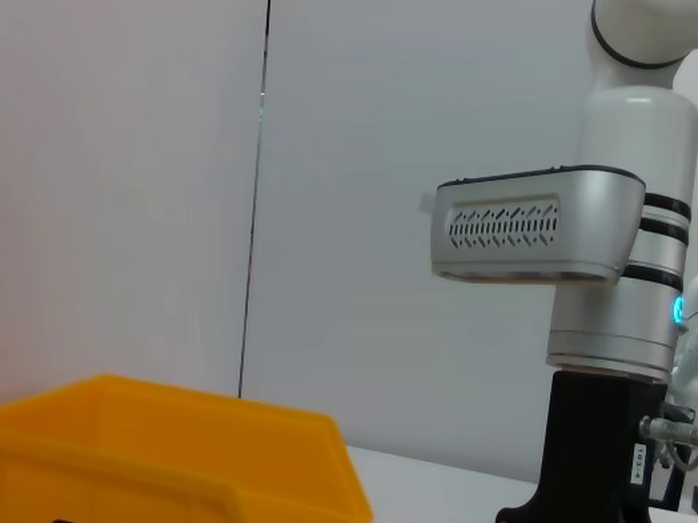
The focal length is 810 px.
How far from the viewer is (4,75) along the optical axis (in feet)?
1.737

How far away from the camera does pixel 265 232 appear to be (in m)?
0.882

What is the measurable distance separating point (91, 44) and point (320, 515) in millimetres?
378

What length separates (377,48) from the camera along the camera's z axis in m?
0.837

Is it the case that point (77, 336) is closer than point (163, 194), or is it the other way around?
point (77, 336)

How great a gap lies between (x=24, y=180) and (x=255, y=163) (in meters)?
0.346

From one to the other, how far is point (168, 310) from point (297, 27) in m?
0.334

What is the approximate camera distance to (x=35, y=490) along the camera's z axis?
452mm

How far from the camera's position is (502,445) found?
2.690 ft

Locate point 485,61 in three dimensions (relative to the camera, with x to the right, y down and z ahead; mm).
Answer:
(134, -197, 807)

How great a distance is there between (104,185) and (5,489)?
260 mm

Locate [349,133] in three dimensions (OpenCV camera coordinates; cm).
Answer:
(0.1, -13.4, 85.0)

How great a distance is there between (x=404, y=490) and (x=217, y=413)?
257 mm

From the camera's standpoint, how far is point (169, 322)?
750 millimetres

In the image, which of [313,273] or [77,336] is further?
[313,273]

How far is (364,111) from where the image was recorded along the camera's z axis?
33.25 inches

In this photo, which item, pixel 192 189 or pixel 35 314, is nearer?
pixel 35 314

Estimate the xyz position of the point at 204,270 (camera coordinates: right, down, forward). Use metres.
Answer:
(-0.143, 0.009, 0.798)

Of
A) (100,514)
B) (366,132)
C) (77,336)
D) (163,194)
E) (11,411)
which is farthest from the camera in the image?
(366,132)

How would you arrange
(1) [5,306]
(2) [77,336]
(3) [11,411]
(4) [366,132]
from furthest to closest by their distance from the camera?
(4) [366,132] > (2) [77,336] > (1) [5,306] > (3) [11,411]

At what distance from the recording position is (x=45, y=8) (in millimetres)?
559

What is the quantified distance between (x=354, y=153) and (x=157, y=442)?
39.7 centimetres

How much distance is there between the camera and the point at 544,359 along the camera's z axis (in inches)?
31.72
